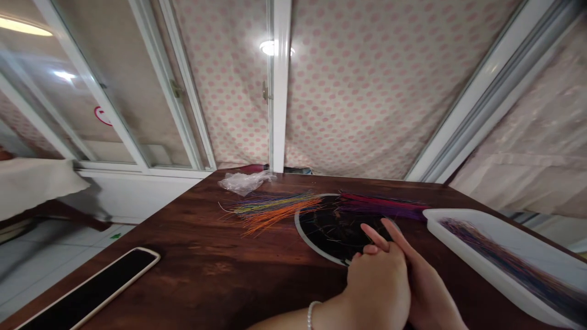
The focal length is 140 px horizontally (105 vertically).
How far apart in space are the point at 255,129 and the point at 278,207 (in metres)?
0.489

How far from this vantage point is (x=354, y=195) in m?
0.533

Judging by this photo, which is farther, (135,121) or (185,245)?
(135,121)

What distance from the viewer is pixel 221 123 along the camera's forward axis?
2.240 feet

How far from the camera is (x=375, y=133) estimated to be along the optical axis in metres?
0.709

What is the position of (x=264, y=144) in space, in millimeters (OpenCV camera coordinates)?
(-137, -135, 736)

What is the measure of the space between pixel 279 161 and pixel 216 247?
0.492m

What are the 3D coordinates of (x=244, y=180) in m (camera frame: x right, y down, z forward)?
(-0.193, 0.090, 0.593)

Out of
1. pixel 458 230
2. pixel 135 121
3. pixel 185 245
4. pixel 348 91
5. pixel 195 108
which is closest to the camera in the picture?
pixel 185 245

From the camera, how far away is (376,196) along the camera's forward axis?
0.533 meters

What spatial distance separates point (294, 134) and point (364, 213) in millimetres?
552

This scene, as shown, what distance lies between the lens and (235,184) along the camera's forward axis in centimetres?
56.7

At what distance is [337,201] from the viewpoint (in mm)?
531

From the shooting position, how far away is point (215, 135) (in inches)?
29.13

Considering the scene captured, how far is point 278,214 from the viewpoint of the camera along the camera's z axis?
17.92 inches

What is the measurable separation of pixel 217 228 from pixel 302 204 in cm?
26.9

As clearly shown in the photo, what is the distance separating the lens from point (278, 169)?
751 mm

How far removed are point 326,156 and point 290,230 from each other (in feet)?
1.782

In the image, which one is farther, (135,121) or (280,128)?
(135,121)

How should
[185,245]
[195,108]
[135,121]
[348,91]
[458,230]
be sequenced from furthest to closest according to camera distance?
[135,121], [195,108], [348,91], [458,230], [185,245]

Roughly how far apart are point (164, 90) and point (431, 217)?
111.6cm

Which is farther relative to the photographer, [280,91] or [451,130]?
[451,130]

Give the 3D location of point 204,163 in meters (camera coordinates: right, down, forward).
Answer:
(-0.510, -0.002, 0.844)
